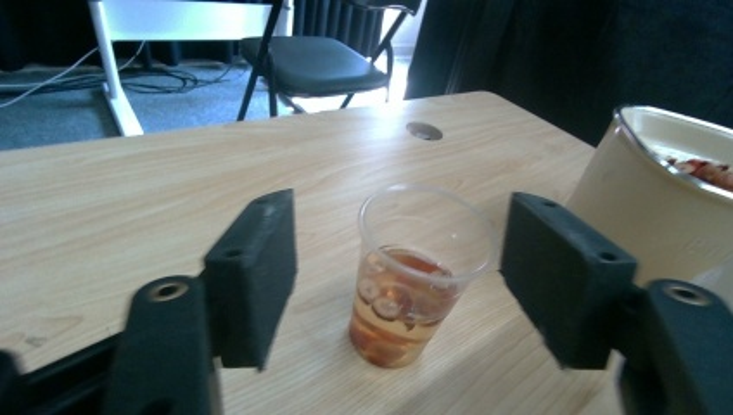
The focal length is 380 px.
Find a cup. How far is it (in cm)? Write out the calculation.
Pixel: (429, 237)
Edges: (350, 330), (457, 197)
Span in pixels = sqrt((457 - 350)^2 + (330 - 197)^2) = 171 px
True span: about 10.2 cm
Depth = focal length * true span / span in pixels = 380 * 10.2 / 171 = 22.7 cm
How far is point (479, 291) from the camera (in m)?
0.288
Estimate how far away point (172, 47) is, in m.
1.809
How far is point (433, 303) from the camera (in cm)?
18.0
